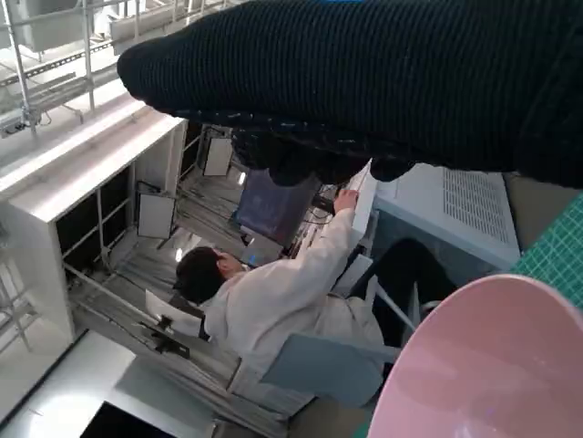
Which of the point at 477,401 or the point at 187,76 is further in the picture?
the point at 477,401

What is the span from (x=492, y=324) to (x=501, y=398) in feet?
0.143

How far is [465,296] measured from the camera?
0.708 feet

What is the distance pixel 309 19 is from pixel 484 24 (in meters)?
0.033

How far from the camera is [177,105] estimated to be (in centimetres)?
8.9

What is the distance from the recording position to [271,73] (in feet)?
0.255

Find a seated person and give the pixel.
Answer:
(272, 310)

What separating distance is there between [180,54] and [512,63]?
0.223 feet

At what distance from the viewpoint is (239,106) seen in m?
0.085

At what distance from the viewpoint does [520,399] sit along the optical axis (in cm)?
19.8

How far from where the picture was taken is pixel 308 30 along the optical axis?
74 millimetres

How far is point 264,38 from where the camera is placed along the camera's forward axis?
7.7 centimetres

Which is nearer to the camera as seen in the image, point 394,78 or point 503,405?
point 394,78

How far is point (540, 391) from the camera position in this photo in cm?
18.5

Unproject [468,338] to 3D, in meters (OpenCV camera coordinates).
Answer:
(0.109, 0.074, 0.224)

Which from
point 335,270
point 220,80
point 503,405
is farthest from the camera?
point 335,270

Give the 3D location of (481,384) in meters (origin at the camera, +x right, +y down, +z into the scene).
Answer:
(0.116, 0.102, 0.222)

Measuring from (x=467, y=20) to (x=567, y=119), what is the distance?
0.024m
